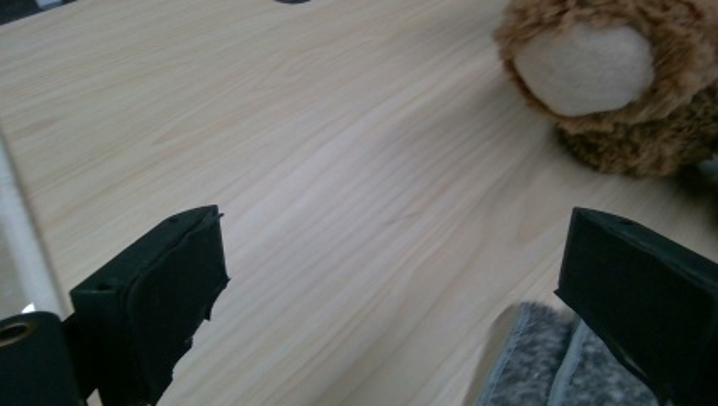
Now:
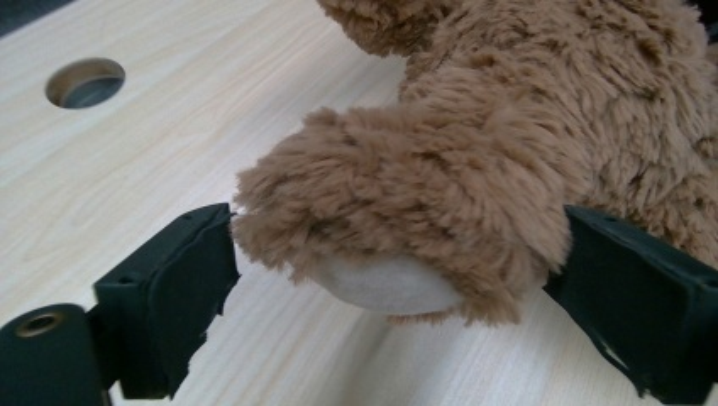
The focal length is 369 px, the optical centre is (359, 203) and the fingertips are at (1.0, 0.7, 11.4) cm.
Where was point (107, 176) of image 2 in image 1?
[310, 50]
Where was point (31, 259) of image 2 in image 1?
[258, 90]
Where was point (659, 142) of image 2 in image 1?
out of view
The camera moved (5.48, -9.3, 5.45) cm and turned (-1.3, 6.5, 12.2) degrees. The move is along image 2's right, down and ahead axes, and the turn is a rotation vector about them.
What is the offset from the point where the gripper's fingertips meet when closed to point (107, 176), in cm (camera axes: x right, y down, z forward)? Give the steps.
Same point in image 1: (310, 50)
Lens distortion: small
Corrected for the turn = (310, 50) rotated by (1.3, -6.5, -12.2) degrees = (233, 55)
Disparity in x = 233 - 107 = 126 px
Pixels from centre = 233 - 359 = -126 px
Depth = (focal length × move right - pixels from centre × move ahead) / disparity = (369 × 5.48 - (-126) × 5.45) / 126 = (2022.12 - (-686.7)) / 126 = 2708.82 / 126 = 21.5 cm
Right of the camera = (x - centre x) × depth / focal length = (107 - 359) × 21.5 / 369 = -14.7 cm
Down from the camera = (y - centre y) × depth / focal length = (176 - 203) × 21.5 / 369 = -1.6 cm
Offset = (right, down, depth) - fingertips = (-14.7, -1.6, 21.5) - (1.0, 0.7, 11.4) = (-15.7, -2.3, 10.1) cm
If I closed now, would that point be between the fingertips? no
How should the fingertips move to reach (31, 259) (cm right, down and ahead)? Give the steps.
Same point in image 1: (258, 90)
Lens distortion: small
Corrected for the turn = (258, 90) rotated by (1.3, -6.5, -12.2) degrees = (187, 106)
Disparity in x = 187 - 31 = 156 px
Pixels from centre = 187 - 359 = -172 px
Depth = (focal length × move right - pixels from centre × move ahead) / disparity = (369 × 5.48 - (-172) × 5.45) / 156 = (2022.12 - (-937.4)) / 156 = 2959.52 / 156 = 19.0 cm
Right of the camera ≈ -17.1 cm
Down from the camera ≈ 2.9 cm
Offset = (right, down, depth) - fingertips = (-17.1, 2.9, 19.0) - (1.0, 0.7, 11.4) = (-18.1, 2.2, 7.6) cm
If I closed now, would that point be between the fingertips? no
